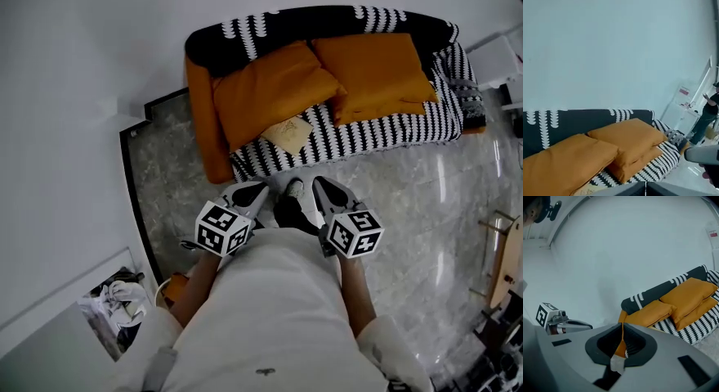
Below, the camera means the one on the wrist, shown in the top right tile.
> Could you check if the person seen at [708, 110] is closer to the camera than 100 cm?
nope
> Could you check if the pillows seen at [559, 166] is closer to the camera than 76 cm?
yep
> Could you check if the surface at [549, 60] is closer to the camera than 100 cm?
yep
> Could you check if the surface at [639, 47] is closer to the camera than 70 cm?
nope
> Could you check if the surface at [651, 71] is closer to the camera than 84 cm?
nope
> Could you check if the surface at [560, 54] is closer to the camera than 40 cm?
nope
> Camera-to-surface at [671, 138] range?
126.0 cm
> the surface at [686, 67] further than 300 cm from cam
nope
